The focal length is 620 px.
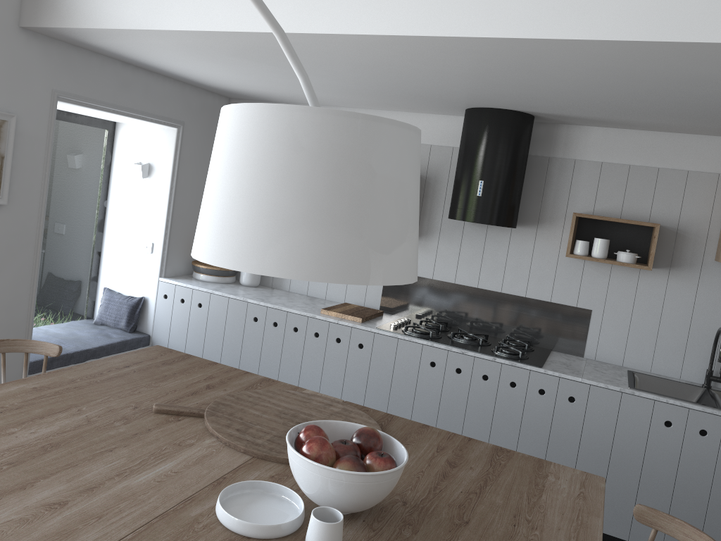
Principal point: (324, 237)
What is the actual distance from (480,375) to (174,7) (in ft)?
8.17

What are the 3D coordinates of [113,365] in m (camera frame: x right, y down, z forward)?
(-0.83, 0.50, 2.44)

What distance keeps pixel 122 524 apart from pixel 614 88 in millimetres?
2490

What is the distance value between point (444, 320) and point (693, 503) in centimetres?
168

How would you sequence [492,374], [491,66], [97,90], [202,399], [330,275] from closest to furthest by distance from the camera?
[330,275], [202,399], [491,66], [492,374], [97,90]

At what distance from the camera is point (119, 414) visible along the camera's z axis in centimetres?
198

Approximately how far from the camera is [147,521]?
141cm

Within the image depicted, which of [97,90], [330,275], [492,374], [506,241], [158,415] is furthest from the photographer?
[506,241]

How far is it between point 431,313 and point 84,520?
3.10m

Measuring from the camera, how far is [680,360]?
359 cm

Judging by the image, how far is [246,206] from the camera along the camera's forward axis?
1058 millimetres

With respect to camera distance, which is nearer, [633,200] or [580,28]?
[580,28]

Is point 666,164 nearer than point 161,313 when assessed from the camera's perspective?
Yes

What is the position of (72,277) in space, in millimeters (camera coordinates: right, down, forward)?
(-1839, 292, 4535)

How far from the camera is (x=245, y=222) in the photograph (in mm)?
1056

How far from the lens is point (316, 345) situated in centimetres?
395

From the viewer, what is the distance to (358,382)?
383 cm

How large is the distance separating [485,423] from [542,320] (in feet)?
2.64

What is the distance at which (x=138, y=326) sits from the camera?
4.59 metres

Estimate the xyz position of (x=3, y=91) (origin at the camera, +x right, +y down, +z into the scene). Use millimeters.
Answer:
(-1635, -743, 3167)

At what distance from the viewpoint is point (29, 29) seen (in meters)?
3.21

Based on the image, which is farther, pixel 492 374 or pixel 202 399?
pixel 492 374

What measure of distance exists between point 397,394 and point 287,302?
3.26ft
